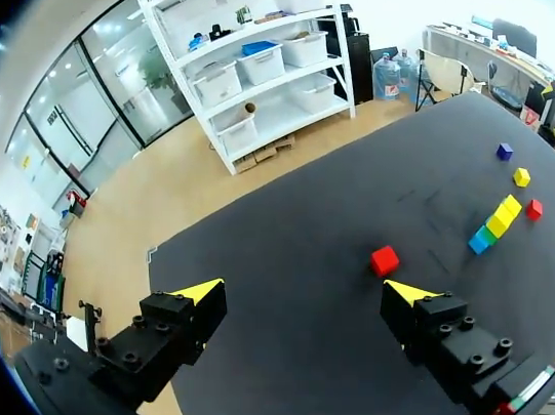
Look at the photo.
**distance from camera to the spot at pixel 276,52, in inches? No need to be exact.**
It's roughly 43 inches from the lens.

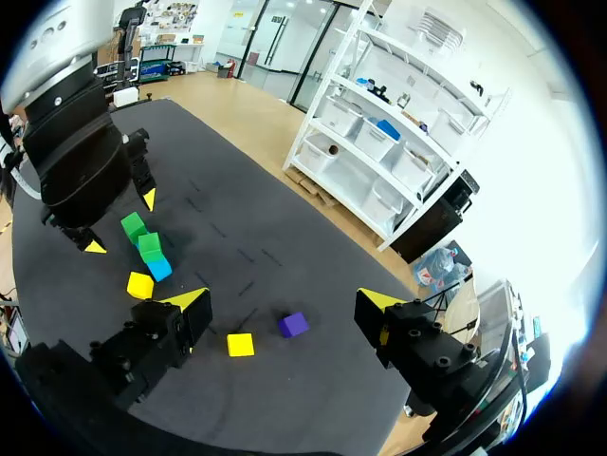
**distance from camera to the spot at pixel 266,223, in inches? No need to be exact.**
It's roughly 16 inches from the lens.

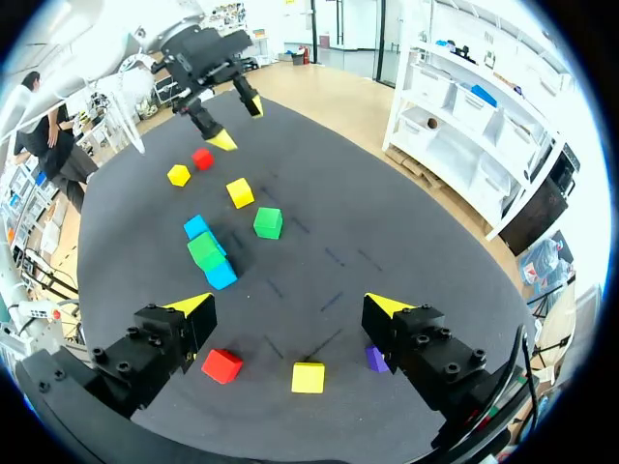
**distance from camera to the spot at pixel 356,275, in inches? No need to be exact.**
It's roughly 10 inches from the lens.

